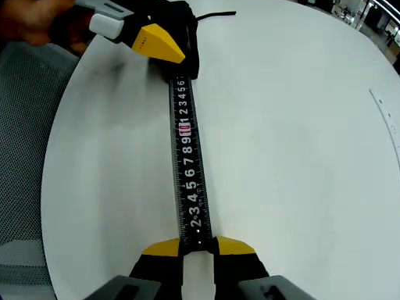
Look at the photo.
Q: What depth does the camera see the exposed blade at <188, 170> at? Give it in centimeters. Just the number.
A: 12.5
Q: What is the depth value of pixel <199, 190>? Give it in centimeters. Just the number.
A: 12.0
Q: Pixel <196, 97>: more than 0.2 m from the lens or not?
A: no
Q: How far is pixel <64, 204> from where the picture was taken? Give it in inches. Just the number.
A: 5.3
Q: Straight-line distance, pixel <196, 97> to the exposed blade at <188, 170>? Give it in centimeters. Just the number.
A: 8.5
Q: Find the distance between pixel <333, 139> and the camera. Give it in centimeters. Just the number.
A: 14.4
